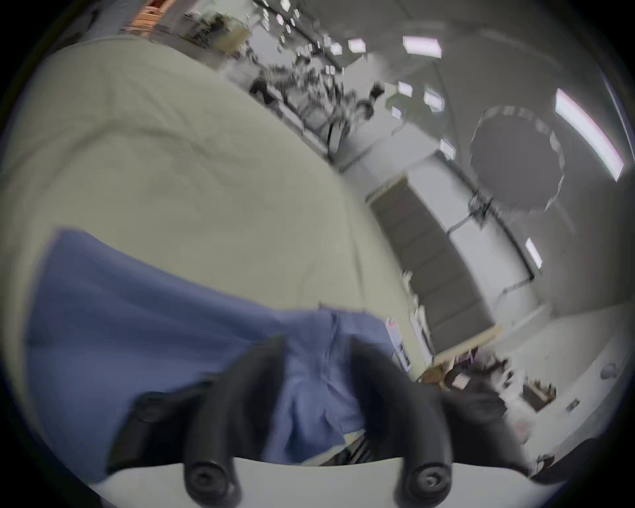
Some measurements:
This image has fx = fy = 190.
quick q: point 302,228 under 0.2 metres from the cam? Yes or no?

no

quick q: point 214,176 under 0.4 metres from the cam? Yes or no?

yes

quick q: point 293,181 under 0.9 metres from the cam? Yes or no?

yes

